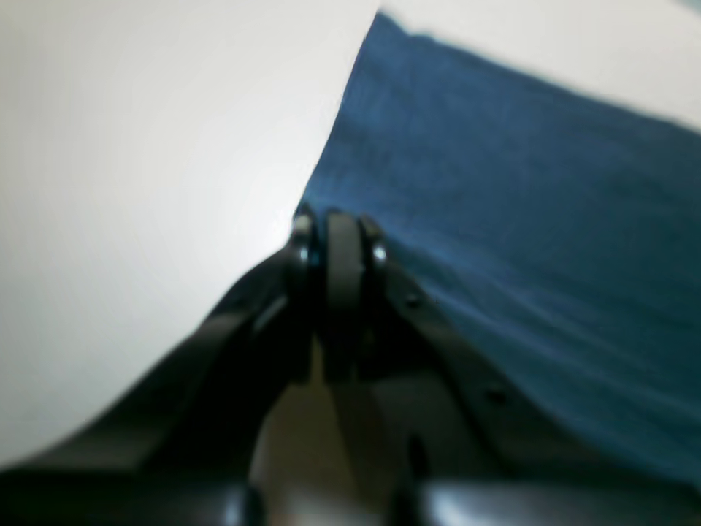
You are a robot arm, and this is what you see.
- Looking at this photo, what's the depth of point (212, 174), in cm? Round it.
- 23 cm
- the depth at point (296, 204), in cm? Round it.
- 23 cm
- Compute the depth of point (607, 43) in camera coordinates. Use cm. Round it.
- 36 cm
